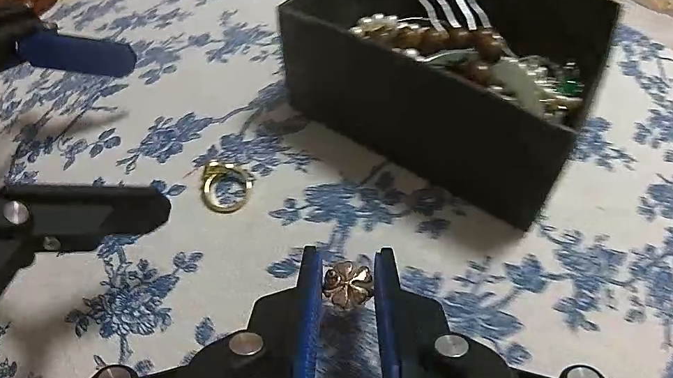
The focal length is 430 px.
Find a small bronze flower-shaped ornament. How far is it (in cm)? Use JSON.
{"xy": [347, 282], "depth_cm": 12.6}
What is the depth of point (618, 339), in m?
0.13
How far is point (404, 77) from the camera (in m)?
0.15
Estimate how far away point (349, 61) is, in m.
0.16
